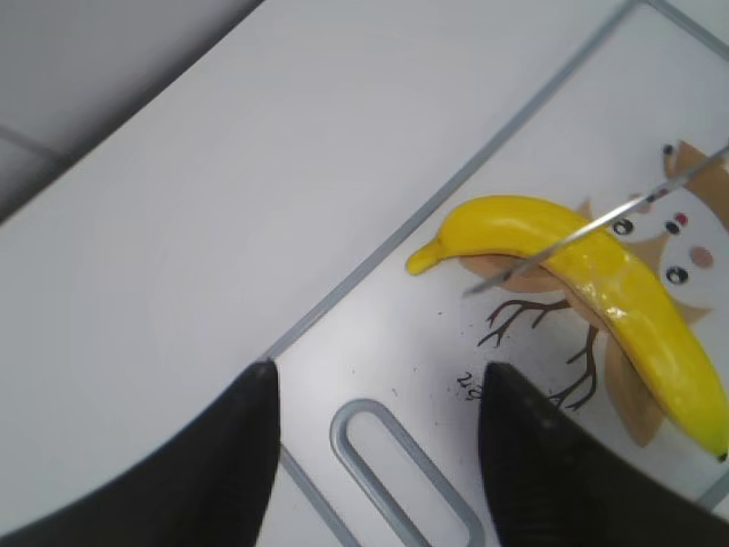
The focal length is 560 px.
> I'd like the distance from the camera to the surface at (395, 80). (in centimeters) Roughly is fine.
approximately 37 cm
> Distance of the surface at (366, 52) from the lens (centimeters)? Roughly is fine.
approximately 37 cm
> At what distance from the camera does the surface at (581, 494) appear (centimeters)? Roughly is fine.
approximately 7 cm
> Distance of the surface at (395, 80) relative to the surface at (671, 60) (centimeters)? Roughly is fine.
approximately 17 cm
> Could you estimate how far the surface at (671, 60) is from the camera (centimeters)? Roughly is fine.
approximately 34 cm
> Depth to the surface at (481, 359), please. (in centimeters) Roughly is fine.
approximately 33 cm
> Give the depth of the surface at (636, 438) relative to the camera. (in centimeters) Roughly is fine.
approximately 31 cm
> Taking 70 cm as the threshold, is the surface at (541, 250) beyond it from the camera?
no
